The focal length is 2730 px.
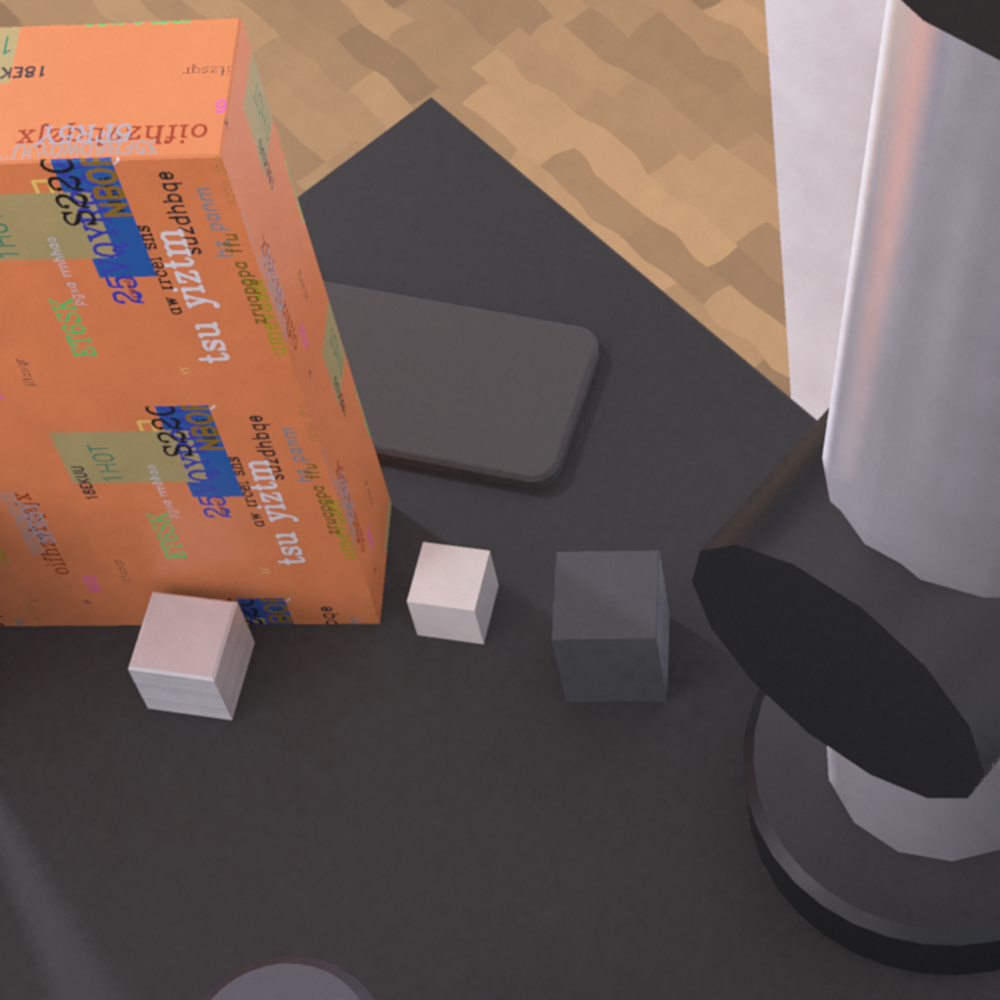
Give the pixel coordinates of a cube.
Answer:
[192,655]

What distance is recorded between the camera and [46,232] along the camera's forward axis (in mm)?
844

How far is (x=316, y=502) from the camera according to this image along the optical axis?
3.193ft

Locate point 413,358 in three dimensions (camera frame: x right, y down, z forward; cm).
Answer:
(-3.5, -5.7, 110.2)

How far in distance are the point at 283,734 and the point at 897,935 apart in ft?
0.813

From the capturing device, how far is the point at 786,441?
1.068 m

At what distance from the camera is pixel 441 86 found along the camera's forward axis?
2.319 metres

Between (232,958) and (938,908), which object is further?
(232,958)

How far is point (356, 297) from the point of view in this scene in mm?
1121

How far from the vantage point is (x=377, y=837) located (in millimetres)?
1001

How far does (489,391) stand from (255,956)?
248 millimetres

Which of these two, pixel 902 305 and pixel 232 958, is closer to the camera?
pixel 902 305

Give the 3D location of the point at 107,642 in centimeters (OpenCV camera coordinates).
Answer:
(-15.2, 5.5, 106.0)

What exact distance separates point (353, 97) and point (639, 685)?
1.393 metres

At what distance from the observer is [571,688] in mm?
1011

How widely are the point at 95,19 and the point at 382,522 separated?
1.455 metres

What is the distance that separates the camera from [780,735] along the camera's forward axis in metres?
0.964

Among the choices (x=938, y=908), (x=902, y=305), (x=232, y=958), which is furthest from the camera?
(x=232, y=958)
